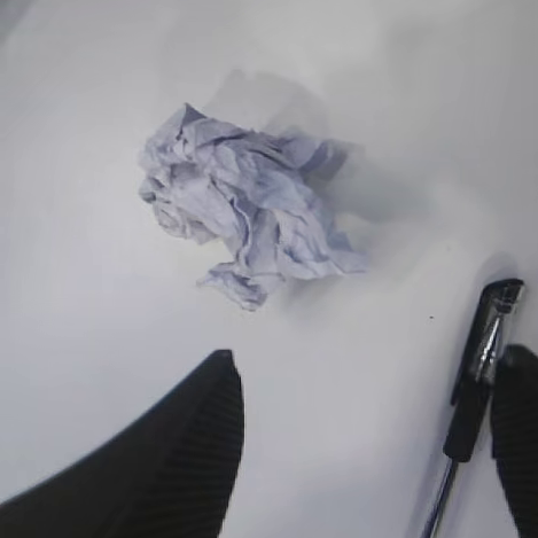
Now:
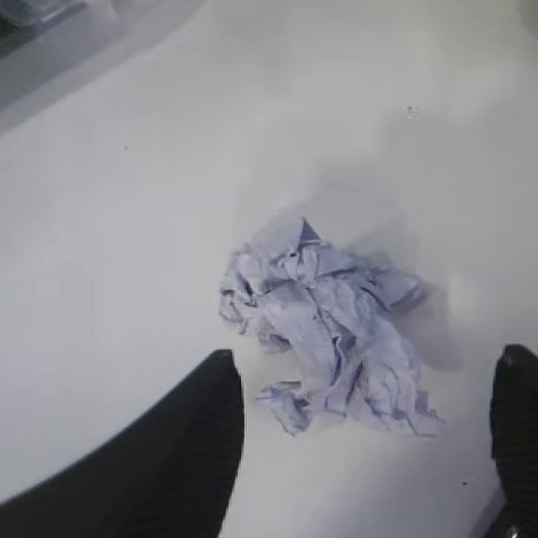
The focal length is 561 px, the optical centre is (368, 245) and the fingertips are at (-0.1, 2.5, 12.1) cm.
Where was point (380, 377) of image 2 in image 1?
[290, 227]
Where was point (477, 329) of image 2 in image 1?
[403, 174]
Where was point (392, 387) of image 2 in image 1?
[306, 233]
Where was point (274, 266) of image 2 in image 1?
[164, 153]
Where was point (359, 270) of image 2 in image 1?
[250, 137]
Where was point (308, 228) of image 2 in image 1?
[192, 111]
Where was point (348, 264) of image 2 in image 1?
[231, 131]
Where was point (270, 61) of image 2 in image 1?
out of view
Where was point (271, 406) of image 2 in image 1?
[216, 286]
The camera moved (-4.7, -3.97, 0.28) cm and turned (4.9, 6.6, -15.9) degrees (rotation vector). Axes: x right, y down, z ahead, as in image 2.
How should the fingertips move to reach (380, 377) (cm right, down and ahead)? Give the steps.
In image 1: (290, 227)
Lens distortion: small
Corrected for the turn = (290, 227) rotated by (-4.9, -6.6, 15.9) degrees = (225, 244)
Disparity in x = 225 - 380 = -155 px
Pixels from centre = 225 - 368 = -143 px
Depth = (focal length * move right - pixels from centre * move ahead) / disparity = (561 * (-4.7) - (-143) * 0.28) / (-155) = (-2636.7 - (-40.04)) / (-155) = -2596.66 / (-155) = 16.8 cm
Right of the camera = (x - centre x) * depth / focal length = (380 - 368) * 16.8 / 561 = 0.4 cm
Down from the camera = (y - centre y) * depth / focal length = (377 - 245) * 16.8 / 561 = 4.0 cm
From the fingertips = (right, down, depth) - fingertips = (0.4, 4.0, 16.8) - (-0.1, 2.5, 12.1) = (0.5, 1.5, 4.7) cm
Between the fingers? no
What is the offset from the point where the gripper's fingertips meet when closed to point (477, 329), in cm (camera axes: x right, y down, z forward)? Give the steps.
In image 1: (403, 174)
Lens distortion: small
Corrected for the turn = (403, 174) rotated by (-4.9, -6.6, 15.9) degrees = (350, 225)
Disparity in x = 350 - 477 = -127 px
Pixels from centre = 350 - 368 = -18 px
Depth = (focal length * move right - pixels from centre * move ahead) / disparity = (561 * (-4.7) - (-18) * 0.28) / (-127) = (-2636.7 - (-5.04)) / (-127) = -2631.66 / (-127) = 20.7 cm
Right of the camera = (x - centre x) * depth / focal length = (477 - 368) * 20.7 / 561 = 4.0 cm
Down from the camera = (y - centre y) * depth / focal length = (329 - 245) * 20.7 / 561 = 3.1 cm
From the fingertips = (right, down, depth) - fingertips = (4.0, 3.1, 20.7) - (-0.1, 2.5, 12.1) = (4.1, 0.6, 8.6) cm
Between the fingers? no
